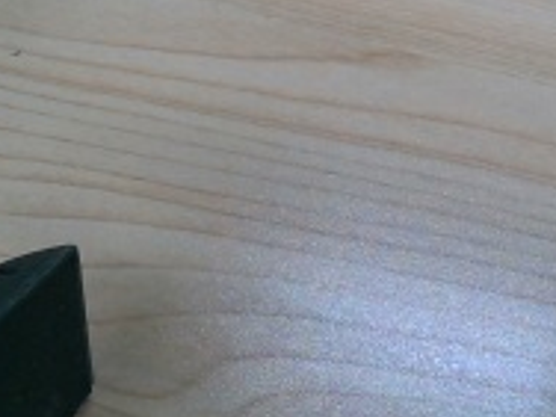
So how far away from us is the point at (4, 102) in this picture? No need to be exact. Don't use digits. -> three inches
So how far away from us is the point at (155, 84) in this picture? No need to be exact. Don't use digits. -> three inches
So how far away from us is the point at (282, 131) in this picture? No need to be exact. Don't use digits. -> three inches
